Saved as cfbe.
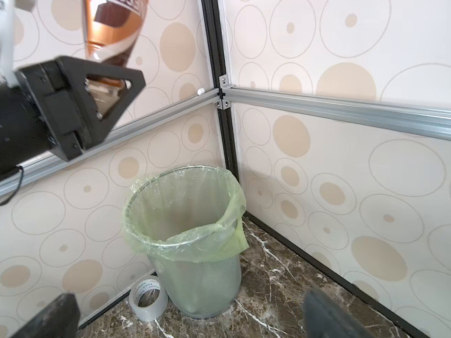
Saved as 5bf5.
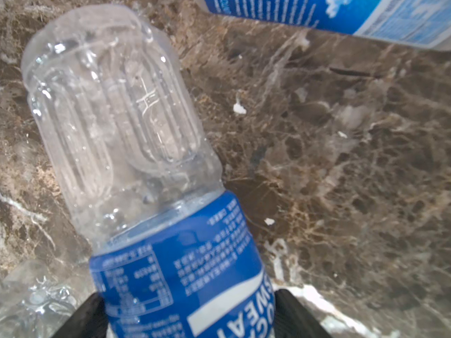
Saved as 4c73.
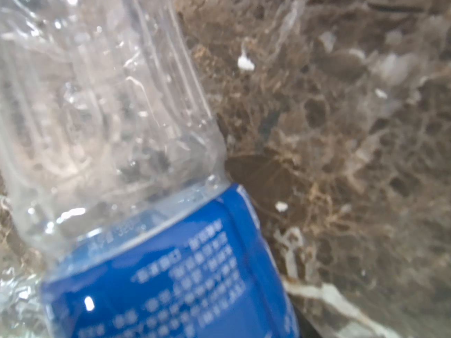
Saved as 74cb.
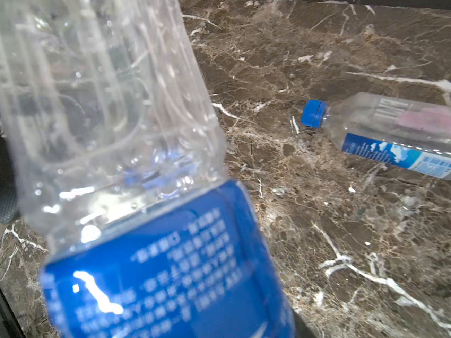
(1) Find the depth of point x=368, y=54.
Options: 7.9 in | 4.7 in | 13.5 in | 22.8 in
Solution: 13.5 in
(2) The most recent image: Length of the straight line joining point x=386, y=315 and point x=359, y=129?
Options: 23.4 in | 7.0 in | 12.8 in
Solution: 7.0 in
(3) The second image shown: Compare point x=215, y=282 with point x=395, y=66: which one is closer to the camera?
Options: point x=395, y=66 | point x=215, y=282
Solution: point x=215, y=282
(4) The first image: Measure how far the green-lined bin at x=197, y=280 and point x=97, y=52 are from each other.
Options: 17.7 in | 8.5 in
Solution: 17.7 in
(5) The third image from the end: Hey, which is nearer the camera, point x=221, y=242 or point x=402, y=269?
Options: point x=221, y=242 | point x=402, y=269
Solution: point x=221, y=242
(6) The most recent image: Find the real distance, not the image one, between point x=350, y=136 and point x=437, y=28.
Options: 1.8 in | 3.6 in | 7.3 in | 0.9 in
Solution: 7.3 in
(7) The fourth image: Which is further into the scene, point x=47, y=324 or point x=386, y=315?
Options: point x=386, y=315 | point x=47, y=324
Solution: point x=47, y=324
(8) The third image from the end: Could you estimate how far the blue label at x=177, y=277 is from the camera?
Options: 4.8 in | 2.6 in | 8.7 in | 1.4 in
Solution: 2.6 in
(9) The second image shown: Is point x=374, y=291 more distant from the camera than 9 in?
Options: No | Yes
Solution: No
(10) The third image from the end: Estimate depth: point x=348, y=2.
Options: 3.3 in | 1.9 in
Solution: 3.3 in
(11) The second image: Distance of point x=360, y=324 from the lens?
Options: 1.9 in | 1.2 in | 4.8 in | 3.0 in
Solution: 4.8 in
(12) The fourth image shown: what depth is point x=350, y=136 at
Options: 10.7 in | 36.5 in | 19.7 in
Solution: 10.7 in
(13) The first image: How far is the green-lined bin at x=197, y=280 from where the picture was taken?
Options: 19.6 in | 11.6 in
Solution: 19.6 in
